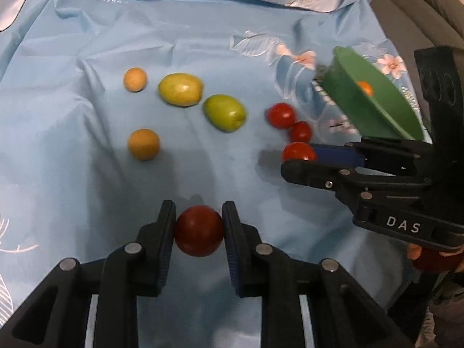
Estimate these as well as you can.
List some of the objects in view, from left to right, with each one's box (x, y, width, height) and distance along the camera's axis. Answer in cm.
small yellow round fruit: [123, 67, 24, 25]; 21.0 cm
small yellow round fruit: [128, 129, 32, 32]; 16.9 cm
yellow-green oval fruit: [158, 73, 46, 34]; 20.4 cm
yellow-green oval fruit: [203, 94, 45, 39]; 19.9 cm
green plastic bowl: [318, 47, 105, 93]; 18.1 cm

